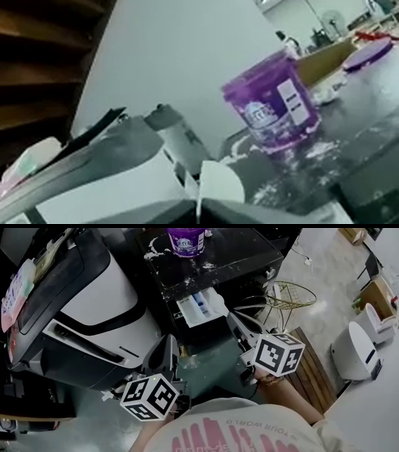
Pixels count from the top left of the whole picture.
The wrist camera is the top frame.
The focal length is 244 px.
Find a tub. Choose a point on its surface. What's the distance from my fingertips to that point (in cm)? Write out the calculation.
Where the fingertips would meet: pixel (182, 194), depth ≈ 10.7 cm
Tub: pixel (271, 97), depth ≈ 43.1 cm
Ahead = object depth - fingertip depth = 43.1 - 10.7 = 32.4 cm
Right of the fingertips ≈ 14.1 cm
Down from the fingertips ≈ -1.9 cm
Distance = sqrt(ahead^2 + right^2 + down^2) = sqrt(32.4^2 + 14.1^2 + (-1.9)^2) = 35.4 cm
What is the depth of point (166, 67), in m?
1.750
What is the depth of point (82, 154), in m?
0.531
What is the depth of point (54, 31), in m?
1.377
